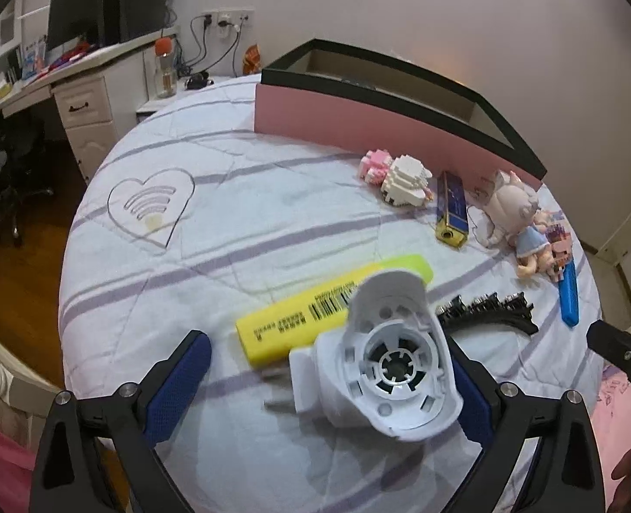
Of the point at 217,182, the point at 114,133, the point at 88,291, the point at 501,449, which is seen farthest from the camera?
the point at 114,133

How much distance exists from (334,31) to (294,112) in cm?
103.3

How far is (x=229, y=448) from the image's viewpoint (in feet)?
0.264

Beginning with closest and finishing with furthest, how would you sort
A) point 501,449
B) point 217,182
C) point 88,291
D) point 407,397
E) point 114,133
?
point 501,449, point 407,397, point 88,291, point 217,182, point 114,133

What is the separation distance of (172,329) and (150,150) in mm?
154

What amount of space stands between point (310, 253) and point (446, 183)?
0.446 feet

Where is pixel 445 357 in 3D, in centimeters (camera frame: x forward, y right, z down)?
(7.6, 4.3, 3.3)

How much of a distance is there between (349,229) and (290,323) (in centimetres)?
7.4

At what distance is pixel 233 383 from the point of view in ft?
0.319

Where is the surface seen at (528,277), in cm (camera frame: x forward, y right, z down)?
(15.4, 16.0, 1.5)

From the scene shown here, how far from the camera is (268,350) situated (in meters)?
0.100

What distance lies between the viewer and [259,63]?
91.2 cm

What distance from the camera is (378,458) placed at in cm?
8.6

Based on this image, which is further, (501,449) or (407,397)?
(407,397)

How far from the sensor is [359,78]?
1.128ft

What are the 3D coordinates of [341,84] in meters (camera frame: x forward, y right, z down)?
(0.174, 0.019, -0.131)

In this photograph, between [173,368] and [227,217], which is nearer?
[173,368]

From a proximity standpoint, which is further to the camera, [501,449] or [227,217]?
[227,217]

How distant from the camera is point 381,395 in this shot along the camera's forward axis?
0.075 meters

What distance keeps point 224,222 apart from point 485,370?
0.144 m

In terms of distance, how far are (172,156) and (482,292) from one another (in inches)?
9.47

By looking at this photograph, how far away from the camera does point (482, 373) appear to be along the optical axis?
0.235ft

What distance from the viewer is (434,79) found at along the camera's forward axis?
32.1 centimetres
